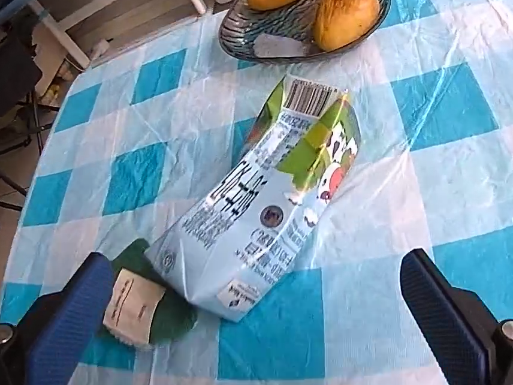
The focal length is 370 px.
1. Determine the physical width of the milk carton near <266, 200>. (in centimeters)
4.7 cm, roughly.
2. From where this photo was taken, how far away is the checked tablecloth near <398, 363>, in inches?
4.9 in, roughly.
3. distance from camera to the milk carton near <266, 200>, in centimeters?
Depth: 15.7 cm.
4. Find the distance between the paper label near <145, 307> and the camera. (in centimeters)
Depth: 16.4 cm.
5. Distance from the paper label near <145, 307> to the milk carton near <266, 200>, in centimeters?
Roughly 8.1 cm.
